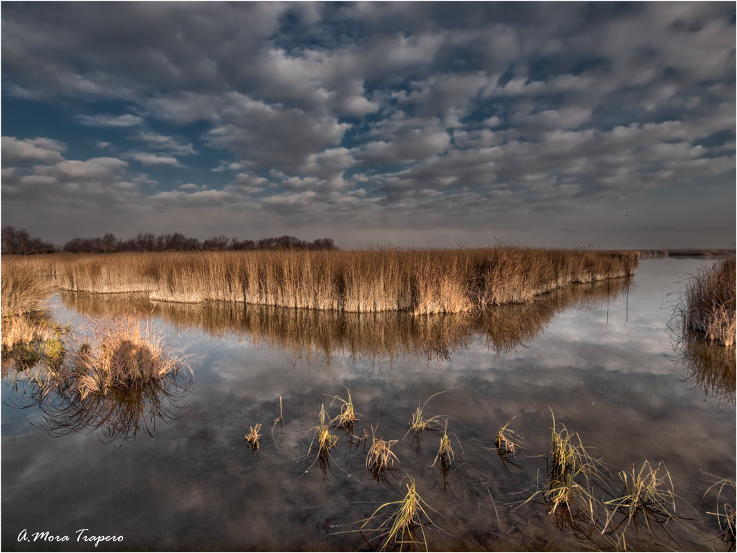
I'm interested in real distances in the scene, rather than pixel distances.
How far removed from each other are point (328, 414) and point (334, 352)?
2510 millimetres

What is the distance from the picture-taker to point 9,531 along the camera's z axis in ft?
8.03

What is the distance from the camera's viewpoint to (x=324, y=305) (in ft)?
35.9

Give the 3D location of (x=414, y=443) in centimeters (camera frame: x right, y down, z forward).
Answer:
(41, 150, 341)

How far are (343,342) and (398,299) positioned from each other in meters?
3.78

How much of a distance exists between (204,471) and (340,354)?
345cm

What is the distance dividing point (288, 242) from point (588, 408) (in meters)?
28.0

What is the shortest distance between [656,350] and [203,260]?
566 inches

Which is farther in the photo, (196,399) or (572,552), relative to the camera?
(196,399)

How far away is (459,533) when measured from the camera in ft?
7.70

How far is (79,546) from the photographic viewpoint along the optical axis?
2.35m

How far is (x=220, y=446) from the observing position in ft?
11.1

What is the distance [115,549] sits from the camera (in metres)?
2.31

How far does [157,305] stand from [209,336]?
595 cm

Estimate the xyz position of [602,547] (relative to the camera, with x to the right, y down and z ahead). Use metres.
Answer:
(1.38, 1.59, 2.23)

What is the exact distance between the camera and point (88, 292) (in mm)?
16578

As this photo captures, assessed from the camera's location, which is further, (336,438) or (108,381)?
(108,381)

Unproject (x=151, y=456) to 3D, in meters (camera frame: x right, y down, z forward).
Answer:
(-1.87, 1.55, 3.26)

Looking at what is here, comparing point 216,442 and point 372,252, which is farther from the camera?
point 372,252

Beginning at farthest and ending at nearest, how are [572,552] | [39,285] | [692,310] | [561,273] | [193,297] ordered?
[561,273] → [193,297] → [39,285] → [692,310] → [572,552]

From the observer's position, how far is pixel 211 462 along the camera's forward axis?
124 inches

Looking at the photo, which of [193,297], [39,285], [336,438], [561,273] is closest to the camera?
[336,438]

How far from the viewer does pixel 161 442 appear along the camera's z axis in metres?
3.50
